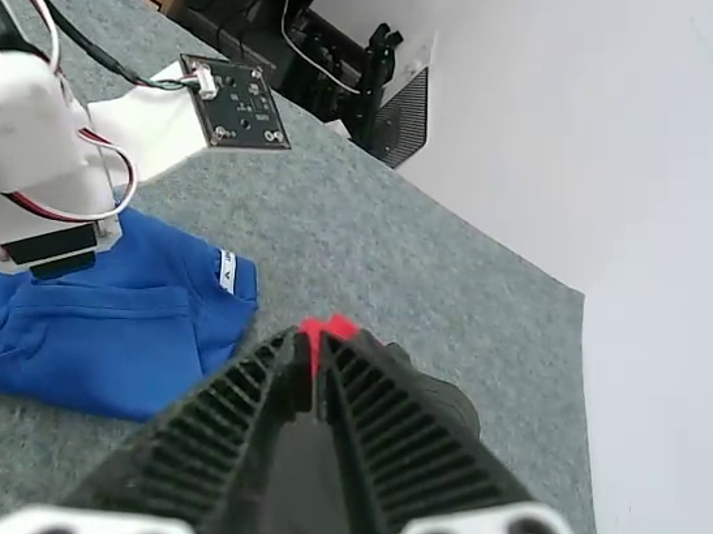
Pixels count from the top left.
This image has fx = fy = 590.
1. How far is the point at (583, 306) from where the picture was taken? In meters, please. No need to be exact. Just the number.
0.75
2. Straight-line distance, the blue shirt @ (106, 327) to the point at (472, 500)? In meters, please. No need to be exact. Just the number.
0.34
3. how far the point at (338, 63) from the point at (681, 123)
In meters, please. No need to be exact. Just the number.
1.15
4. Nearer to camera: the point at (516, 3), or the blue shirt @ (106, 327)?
blue shirt @ (106, 327)
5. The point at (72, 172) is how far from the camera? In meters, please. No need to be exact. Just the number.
0.19
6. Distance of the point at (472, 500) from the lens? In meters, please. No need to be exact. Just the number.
0.08
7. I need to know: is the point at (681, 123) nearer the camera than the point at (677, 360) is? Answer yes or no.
no
